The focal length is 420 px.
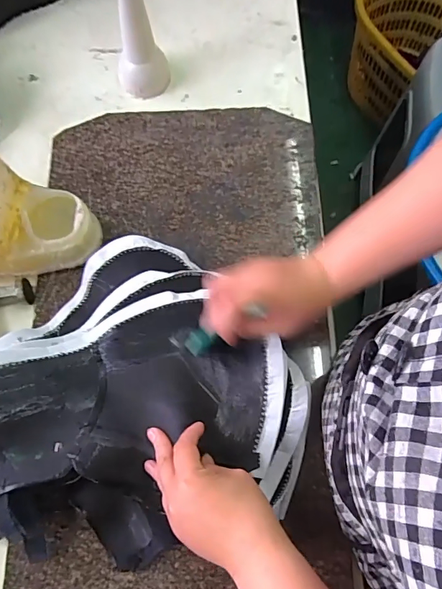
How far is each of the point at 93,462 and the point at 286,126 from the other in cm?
48.6

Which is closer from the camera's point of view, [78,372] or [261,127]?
[78,372]

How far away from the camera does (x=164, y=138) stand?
59.3 cm

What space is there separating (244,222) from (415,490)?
0.400 metres

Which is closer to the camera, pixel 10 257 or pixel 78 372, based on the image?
pixel 78 372

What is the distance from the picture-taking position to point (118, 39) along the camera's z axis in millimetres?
690

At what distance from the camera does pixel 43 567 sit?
367 mm

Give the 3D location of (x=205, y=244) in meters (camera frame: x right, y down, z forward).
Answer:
(-0.021, -0.053, 0.525)

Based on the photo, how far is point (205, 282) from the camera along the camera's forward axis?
46.8 centimetres

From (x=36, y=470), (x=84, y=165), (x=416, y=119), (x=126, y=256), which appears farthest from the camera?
(x=416, y=119)

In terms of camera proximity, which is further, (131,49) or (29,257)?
(131,49)

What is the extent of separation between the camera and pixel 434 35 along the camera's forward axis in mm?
1767

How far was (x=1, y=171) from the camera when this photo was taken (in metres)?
0.474

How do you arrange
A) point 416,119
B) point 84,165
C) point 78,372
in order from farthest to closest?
1. point 416,119
2. point 84,165
3. point 78,372

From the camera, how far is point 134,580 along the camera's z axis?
0.364 metres

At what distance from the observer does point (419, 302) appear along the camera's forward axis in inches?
11.02

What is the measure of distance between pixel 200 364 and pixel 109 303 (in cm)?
12.2

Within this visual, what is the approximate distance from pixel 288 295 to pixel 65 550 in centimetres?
33.2

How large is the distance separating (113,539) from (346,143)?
1.555 meters

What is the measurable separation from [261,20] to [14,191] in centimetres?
46.8

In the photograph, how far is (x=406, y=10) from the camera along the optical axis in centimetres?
172.0

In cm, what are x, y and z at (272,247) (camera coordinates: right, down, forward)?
(6.0, -4.9, 52.2)

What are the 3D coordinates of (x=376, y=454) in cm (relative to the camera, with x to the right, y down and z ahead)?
(9.0, 9.5, 23.4)
